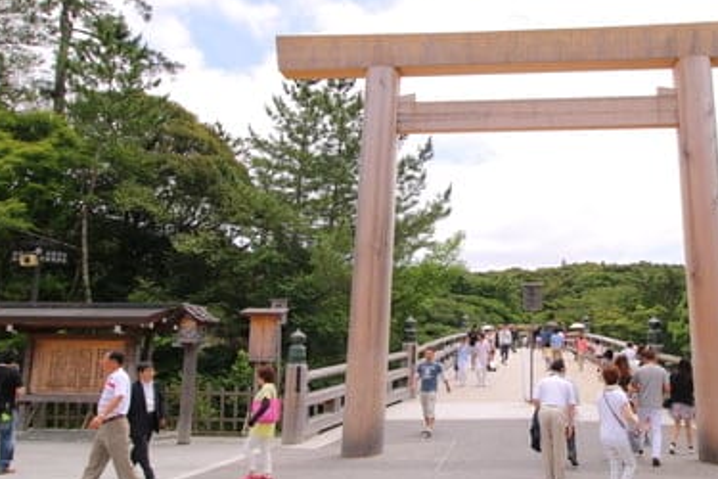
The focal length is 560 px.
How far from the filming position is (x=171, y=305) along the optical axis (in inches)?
465

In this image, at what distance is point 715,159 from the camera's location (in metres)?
7.70

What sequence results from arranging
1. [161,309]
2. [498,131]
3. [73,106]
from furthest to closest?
[73,106], [161,309], [498,131]

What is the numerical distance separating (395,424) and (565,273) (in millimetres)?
44333

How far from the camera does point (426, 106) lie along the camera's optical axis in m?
9.29

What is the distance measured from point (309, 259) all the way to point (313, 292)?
1275mm

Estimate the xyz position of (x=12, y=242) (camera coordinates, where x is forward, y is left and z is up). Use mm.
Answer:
(17104, 9043, -132)

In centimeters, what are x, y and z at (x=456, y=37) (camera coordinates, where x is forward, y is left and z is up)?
(905, -162, 324)

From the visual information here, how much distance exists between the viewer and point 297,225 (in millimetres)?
18549

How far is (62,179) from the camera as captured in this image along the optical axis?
60.2 feet

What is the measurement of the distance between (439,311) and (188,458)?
25322 mm

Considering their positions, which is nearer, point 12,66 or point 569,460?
point 569,460

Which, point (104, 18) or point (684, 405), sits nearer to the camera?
point (684, 405)

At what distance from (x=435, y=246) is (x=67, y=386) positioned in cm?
1185

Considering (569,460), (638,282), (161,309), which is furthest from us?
(638,282)

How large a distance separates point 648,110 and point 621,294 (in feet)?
113

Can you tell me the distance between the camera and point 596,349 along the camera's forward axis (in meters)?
21.8

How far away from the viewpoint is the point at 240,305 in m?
19.1

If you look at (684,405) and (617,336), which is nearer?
(684,405)

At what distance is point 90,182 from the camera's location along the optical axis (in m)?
18.7

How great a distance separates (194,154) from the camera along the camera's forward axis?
71.4ft

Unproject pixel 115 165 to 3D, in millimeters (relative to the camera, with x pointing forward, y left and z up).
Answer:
(18823, 7117, 2184)

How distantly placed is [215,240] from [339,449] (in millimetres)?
10955
